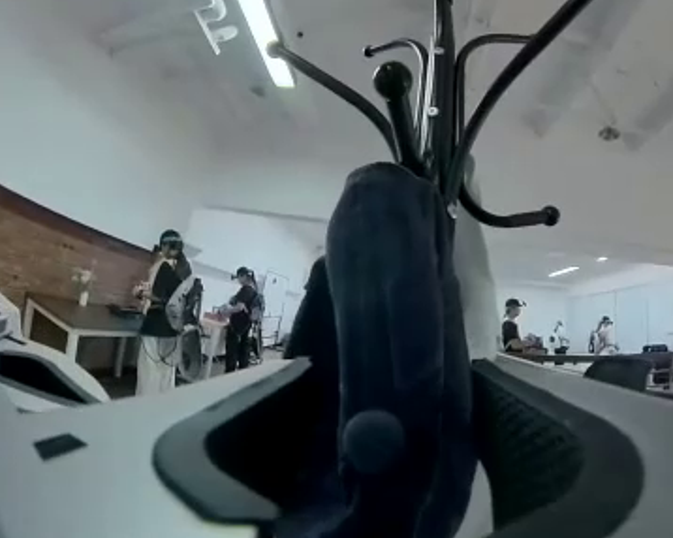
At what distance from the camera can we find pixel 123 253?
2.713 m

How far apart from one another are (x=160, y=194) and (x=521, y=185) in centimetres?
435.3

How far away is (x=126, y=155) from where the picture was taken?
7.988 ft

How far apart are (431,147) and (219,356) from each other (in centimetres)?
453.6

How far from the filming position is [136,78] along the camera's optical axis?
7.266 feet

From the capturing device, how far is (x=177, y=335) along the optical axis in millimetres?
2354

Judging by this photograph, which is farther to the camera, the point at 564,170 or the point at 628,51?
the point at 564,170

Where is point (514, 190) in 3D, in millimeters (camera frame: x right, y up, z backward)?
(2271, 967, -3096)

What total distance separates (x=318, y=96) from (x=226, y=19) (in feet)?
4.727

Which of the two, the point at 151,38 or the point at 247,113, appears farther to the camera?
the point at 247,113

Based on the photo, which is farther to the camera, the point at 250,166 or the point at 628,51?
the point at 250,166

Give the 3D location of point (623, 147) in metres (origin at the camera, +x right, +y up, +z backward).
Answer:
(3.417, 1.369, -2.159)

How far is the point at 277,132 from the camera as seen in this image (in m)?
3.363

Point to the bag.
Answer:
(393, 277)

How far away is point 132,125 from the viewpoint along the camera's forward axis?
93.81 inches

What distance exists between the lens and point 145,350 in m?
2.207

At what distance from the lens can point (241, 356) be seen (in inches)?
160.51

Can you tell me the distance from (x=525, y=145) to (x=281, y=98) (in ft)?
9.849
